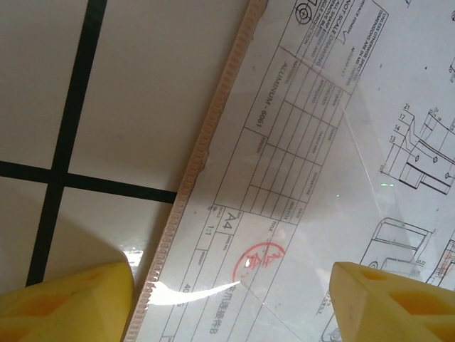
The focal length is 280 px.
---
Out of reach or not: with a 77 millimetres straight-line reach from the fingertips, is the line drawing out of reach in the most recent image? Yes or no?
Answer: Yes
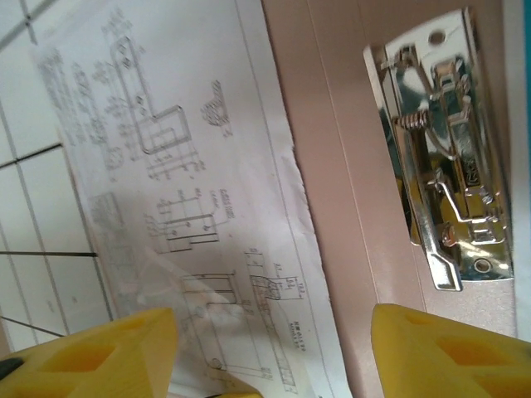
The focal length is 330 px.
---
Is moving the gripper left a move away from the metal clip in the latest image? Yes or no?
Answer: Yes
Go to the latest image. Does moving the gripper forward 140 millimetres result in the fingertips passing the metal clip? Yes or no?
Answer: Yes
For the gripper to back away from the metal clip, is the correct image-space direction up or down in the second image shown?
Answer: Down
